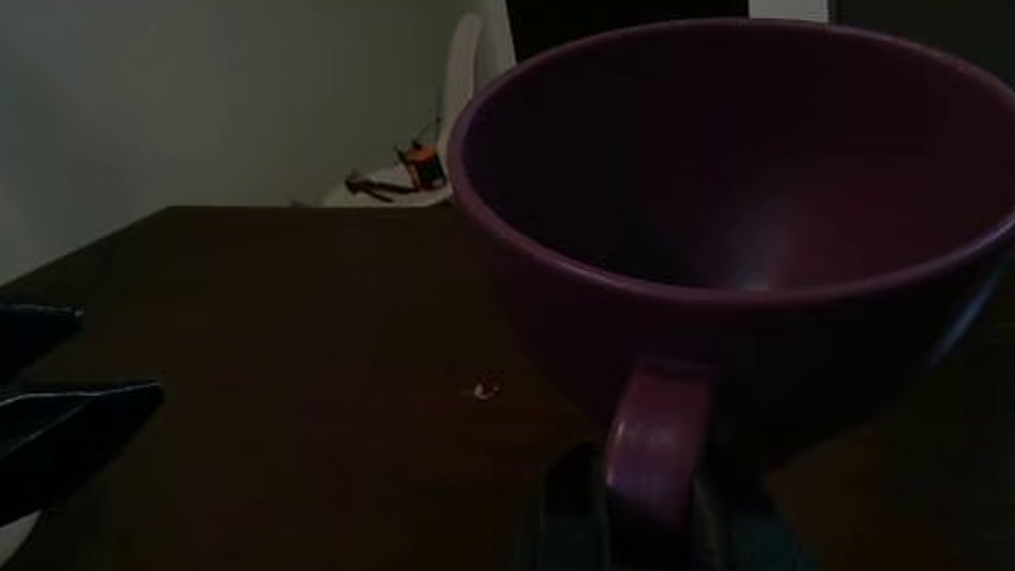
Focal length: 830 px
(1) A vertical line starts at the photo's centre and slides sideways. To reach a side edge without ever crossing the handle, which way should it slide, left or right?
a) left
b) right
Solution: a
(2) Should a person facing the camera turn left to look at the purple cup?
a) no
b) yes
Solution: b
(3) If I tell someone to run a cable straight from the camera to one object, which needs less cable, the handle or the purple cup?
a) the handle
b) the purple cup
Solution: a
